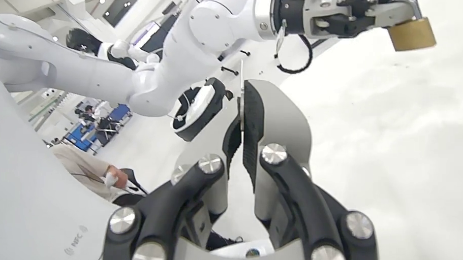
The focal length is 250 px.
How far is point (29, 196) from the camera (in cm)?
30.6
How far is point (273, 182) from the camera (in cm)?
8.1
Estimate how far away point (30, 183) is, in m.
0.313
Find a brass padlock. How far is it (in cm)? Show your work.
Location: (413, 35)
Edge pixels: (407, 22), (416, 50)
Size in the image = sqrt((416 - 407)^2 + (50 - 22)^2) = 29 px
Real size: about 3.2 cm
Depth = focal length * real size / size in the image = 250 * 3.2 / 29 = 27.6 cm
